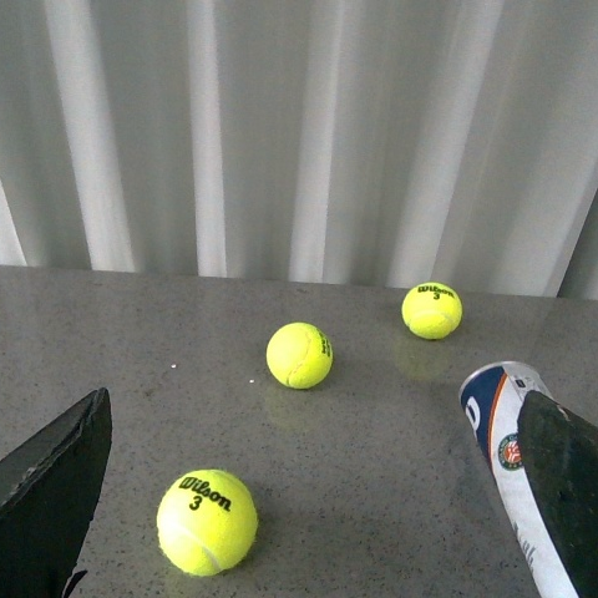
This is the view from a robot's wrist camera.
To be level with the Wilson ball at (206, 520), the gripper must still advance 0.129 m.
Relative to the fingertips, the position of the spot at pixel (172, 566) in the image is lower.
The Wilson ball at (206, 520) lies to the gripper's left.
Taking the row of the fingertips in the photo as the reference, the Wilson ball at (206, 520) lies below it.
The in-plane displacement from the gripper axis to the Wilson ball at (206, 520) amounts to 0.046 m left and 0.208 m down.
